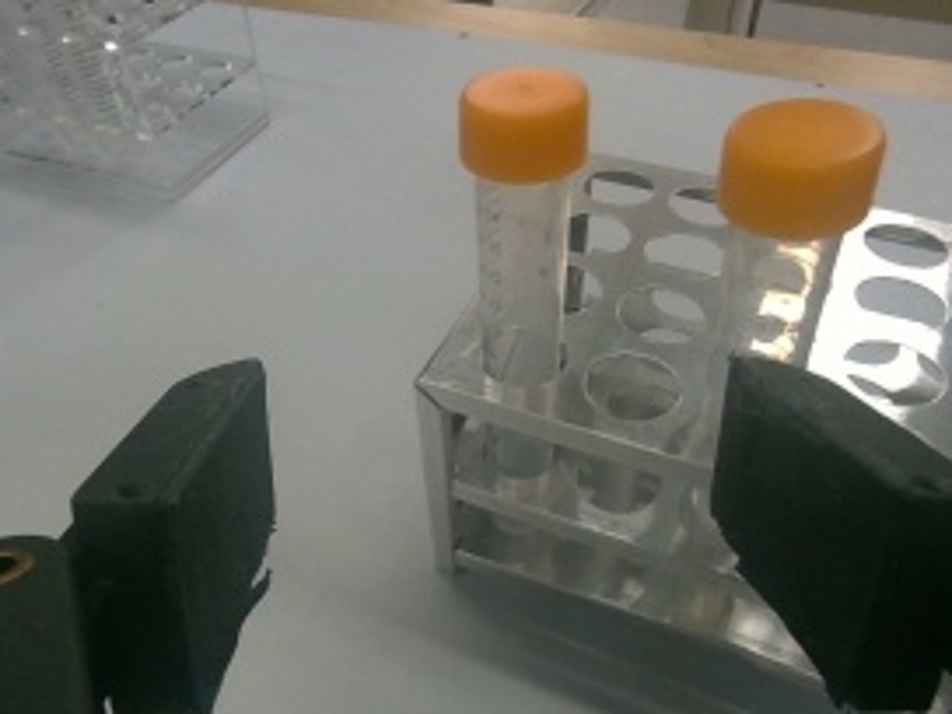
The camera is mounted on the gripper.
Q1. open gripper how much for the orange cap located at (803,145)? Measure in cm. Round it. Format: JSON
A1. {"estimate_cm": 2}

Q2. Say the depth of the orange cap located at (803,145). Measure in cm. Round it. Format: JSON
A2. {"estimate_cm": 10}

